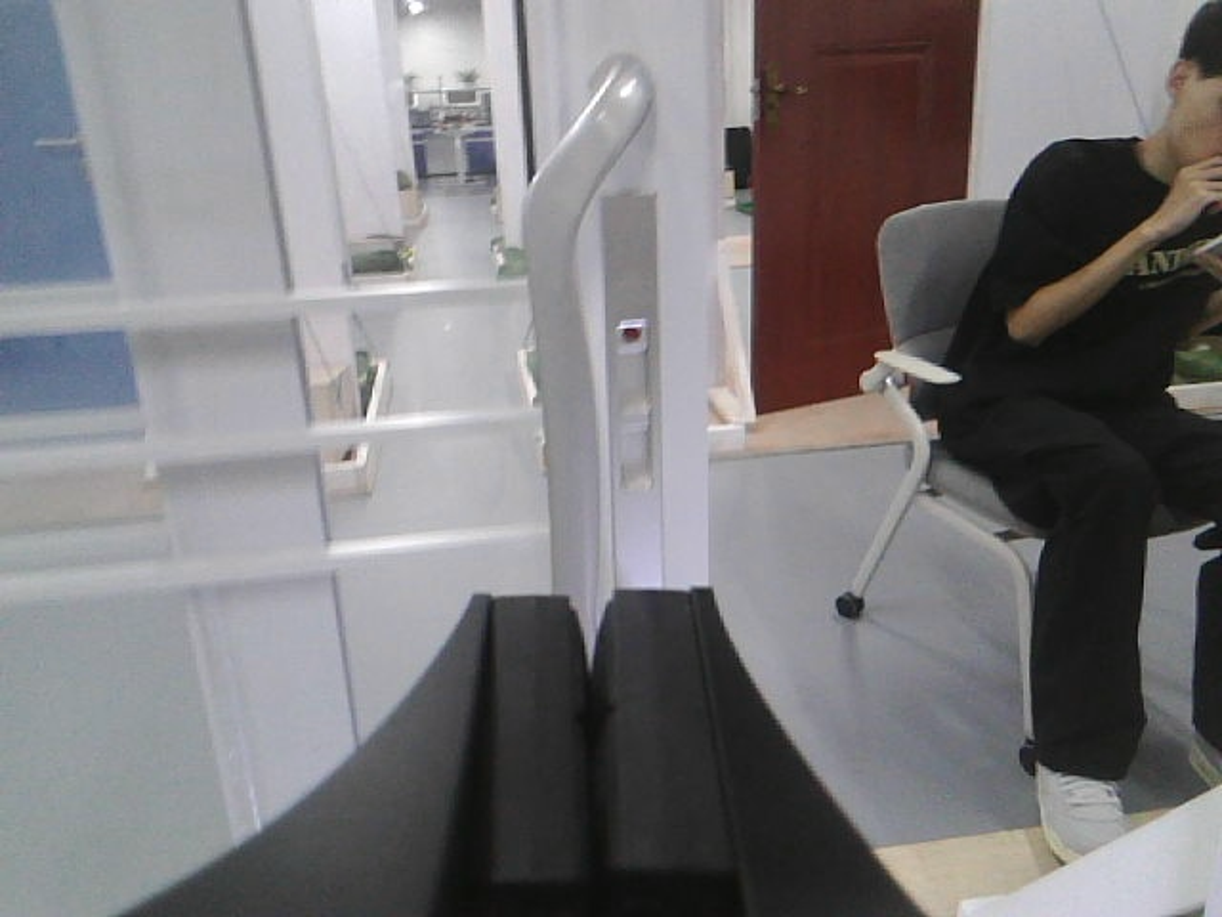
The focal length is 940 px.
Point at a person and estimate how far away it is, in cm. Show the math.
Position in the image: (1098, 363)
Edge pixels: (1074, 140), (1074, 847)
Size in pixels = 847 - 140 = 707 px
Physical size ≈ 107.4 cm
Distance from the camera = focal length · physical size / size in pixels = 940 · 107.4 / 707 = 142.8 cm
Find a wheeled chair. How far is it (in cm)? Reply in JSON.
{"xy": [917, 383], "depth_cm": 171.2}
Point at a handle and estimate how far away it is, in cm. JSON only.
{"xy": [568, 323], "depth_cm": 40.3}
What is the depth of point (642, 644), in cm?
9.9
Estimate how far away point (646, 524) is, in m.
0.488
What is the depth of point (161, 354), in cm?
46.1
